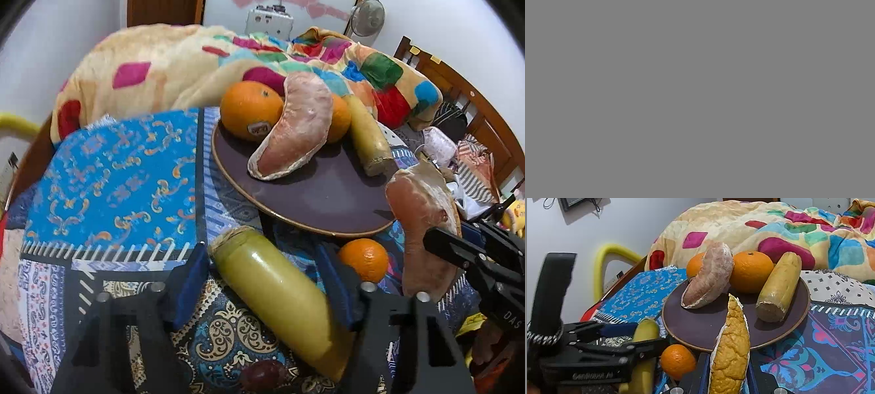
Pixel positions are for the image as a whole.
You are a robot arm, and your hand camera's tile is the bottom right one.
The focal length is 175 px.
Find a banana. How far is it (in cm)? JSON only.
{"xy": [779, 285], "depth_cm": 18.1}
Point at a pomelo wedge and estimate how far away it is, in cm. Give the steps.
Location: (709, 280)
Endpoints: (694, 308), (728, 247)
Apparent span = √((728 - 694)² + (308 - 247)²) = 70 px
Physical span ≈ 9.2 cm
Distance from the camera = focal length · physical span / apparent span = 175 · 9.2 / 70 = 23.0 cm
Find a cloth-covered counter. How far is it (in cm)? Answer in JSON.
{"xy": [838, 356], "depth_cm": 15.2}
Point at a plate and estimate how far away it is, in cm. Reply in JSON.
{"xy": [799, 311], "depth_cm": 18.5}
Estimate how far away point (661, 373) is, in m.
0.18
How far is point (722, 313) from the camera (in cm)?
22.5
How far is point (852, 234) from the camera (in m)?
0.43
